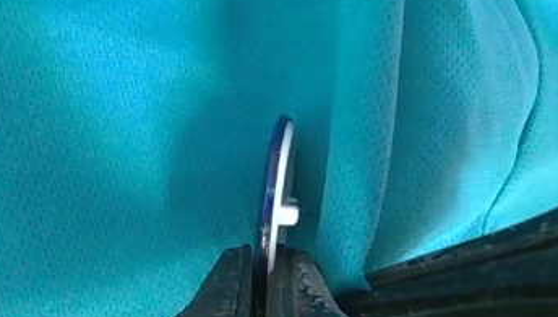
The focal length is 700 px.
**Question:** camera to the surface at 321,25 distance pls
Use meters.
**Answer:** 0.143 meters.

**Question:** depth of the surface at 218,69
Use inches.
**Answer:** 5.7 inches.

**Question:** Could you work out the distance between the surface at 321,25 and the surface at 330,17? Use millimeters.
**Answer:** 2 millimeters.

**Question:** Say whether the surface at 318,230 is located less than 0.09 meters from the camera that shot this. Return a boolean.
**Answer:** False

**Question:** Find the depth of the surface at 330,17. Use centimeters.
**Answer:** 14.2 centimeters.

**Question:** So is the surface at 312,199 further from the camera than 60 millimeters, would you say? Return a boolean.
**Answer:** True

